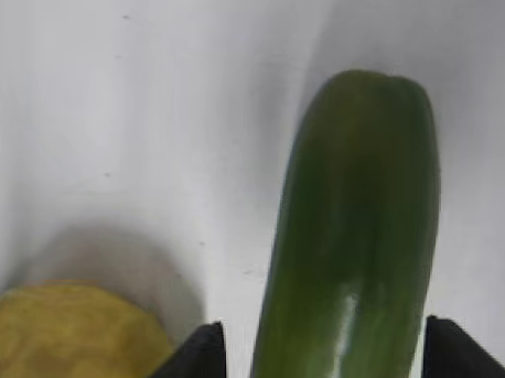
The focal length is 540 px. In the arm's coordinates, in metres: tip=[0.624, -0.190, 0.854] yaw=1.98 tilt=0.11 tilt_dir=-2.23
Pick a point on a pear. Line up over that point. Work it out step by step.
Pear: pixel (50, 365)
Spot straight below the gripper: (325, 315)
Gap right in the image ≈ -0.069 m
Gap up in the image ≈ -0.010 m
Image right, in the arm's axes = (cos(yaw), sin(yaw)) = (cos(1.98), sin(1.98)) = (-0.398, 0.917)
Image up, in the arm's axes = (-sin(yaw), cos(yaw)) = (-0.917, -0.398)
Move = gap right × image right + gap up × image up = -0.069 × (-0.398, 0.917) + (-0.010) × (-0.917, -0.398) = (0.037, -0.059) m
Target = tip + move = (0.624, -0.190) + (0.037, -0.059) = (0.661, -0.249) m
Length of the move = √(0.037² + (-0.059)²) = 0.070 m
Lined up to begin with (within 0.02 m)? 0.070 ≥ 0.02, so no
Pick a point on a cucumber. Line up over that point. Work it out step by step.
Cucumber: pixel (353, 220)
Spot straight below the gripper: (325, 315)
Gap right in the image ≈ 0.006 m
Gap up in the image ≈ 0.025 m
Image right, in the arm's axes = (cos(yaw), sin(yaw)) = (cos(1.98), sin(1.98)) = (-0.398, 0.917)
Image up, in the arm's axes = (-sin(yaw), cos(yaw)) = (-0.917, -0.398)
Move = gap right × image right + gap up × image up = 0.006 × (-0.398, 0.917) + 0.025 × (-0.917, -0.398) = (-0.025, -0.004) m
Target = tip + move = (0.624, -0.190) + (-0.025, -0.004) = (0.599, -0.194) m
Length of the move = √((-0.025)² + (-0.004)²) = 0.025 m
Lined up to begin with (within 0.02 m)? 0.025 ≥ 0.02, so no
